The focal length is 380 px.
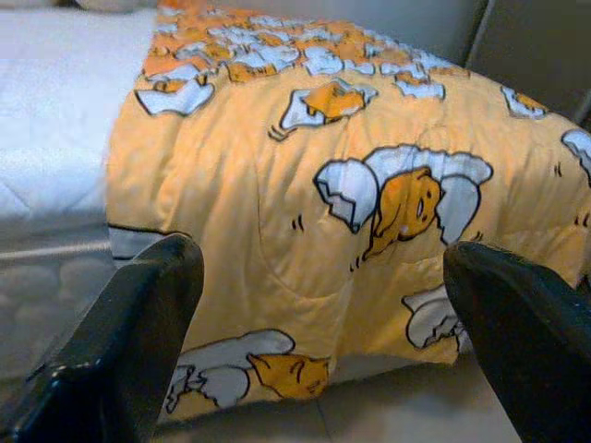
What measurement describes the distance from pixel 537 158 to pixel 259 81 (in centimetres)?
50.6

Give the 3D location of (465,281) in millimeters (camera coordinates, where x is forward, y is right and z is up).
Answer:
(91, 42, -15)

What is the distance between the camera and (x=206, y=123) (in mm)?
554

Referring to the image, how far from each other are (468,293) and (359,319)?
0.544 metres

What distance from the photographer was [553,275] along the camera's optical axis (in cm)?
7.3

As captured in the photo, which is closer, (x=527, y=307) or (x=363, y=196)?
(x=527, y=307)

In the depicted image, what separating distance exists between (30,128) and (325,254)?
470 millimetres

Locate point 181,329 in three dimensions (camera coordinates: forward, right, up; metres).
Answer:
(0.088, -0.026, -0.026)

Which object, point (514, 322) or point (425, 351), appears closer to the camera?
point (514, 322)

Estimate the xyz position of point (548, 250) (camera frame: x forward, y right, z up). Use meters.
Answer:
(0.703, 0.479, -0.058)

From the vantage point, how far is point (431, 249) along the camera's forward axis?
58.4 centimetres

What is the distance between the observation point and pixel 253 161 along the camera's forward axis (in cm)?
49.9

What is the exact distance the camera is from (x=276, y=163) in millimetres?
505

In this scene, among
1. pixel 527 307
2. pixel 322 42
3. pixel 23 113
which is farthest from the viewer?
pixel 322 42

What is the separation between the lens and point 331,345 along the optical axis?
588 mm

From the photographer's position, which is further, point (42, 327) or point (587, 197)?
point (587, 197)

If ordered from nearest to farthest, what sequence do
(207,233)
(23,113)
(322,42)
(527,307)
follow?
(527,307)
(207,233)
(23,113)
(322,42)

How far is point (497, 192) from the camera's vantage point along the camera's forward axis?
1.981ft

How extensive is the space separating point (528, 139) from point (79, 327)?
775 mm

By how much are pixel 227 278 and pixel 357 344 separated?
287 mm

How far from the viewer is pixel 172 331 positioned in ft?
0.265

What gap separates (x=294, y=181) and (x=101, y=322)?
1.476 ft

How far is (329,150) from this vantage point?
20.65 inches
